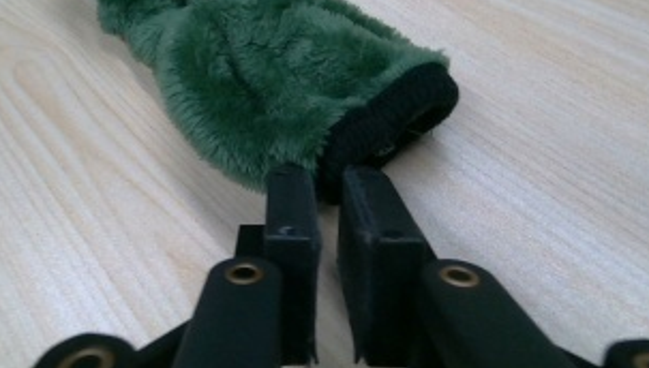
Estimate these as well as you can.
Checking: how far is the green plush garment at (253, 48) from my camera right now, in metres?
0.115 m.
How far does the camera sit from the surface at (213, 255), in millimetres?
126 mm.
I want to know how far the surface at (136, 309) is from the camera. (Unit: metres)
0.122 m.
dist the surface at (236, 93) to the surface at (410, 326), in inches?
2.6 in.
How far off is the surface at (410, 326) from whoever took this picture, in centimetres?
7.5 cm.
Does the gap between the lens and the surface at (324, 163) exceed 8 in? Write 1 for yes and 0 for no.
0
